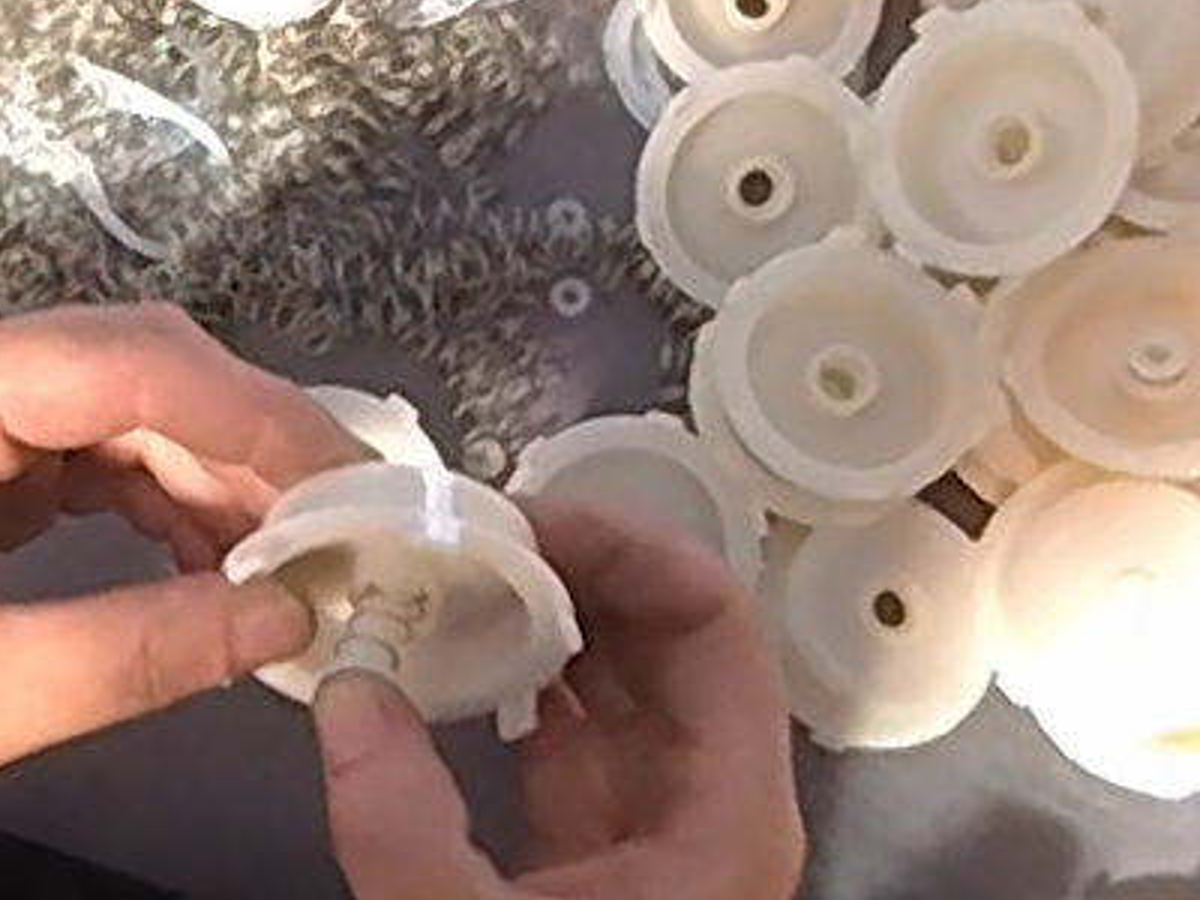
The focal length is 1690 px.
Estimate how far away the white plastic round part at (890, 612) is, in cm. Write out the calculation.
Opposite edges: (896, 507), (894, 752)
Real span ≈ 5.1 cm
Apparent span = √((896 - 894)² + (752 - 507)²) = 245 px
Distance from the camera = focal length × real span / apparent span = 1690 × 5.1 / 245 = 35.2 cm
